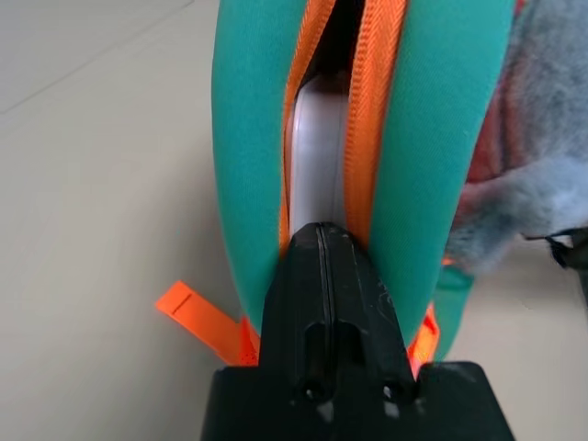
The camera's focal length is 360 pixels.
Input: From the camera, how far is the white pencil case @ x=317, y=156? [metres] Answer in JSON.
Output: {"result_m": 0.112}
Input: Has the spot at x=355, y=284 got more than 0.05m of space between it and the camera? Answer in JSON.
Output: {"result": true}
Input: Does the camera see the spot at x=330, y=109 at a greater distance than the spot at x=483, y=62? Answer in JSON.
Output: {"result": true}
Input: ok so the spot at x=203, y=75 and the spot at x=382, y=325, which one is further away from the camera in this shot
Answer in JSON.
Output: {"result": "spot at x=203, y=75"}
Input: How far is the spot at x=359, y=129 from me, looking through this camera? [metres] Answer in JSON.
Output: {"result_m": 0.096}
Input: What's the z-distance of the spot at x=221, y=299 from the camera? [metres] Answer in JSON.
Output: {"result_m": 0.263}
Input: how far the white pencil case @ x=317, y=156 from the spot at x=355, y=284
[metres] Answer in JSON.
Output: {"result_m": 0.043}
